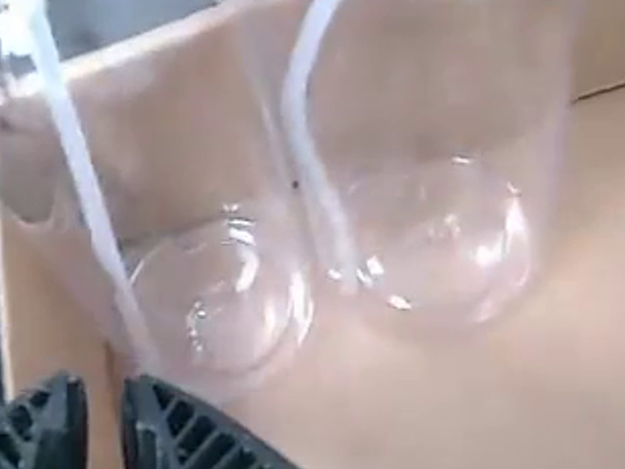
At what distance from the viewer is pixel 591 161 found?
0.183 metres

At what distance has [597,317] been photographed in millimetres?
167

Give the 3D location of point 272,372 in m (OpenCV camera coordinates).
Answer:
(-0.007, 0.026, 0.171)

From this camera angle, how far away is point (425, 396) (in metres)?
0.165

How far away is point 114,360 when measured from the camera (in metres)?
0.172

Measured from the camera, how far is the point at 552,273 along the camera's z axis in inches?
6.81

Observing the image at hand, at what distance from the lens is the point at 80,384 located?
0.123m

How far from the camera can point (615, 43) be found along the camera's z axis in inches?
7.09

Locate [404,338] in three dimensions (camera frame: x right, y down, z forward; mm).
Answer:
(17, 19, 171)

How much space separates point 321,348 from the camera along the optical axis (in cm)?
17.3

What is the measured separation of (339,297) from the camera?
6.97 inches
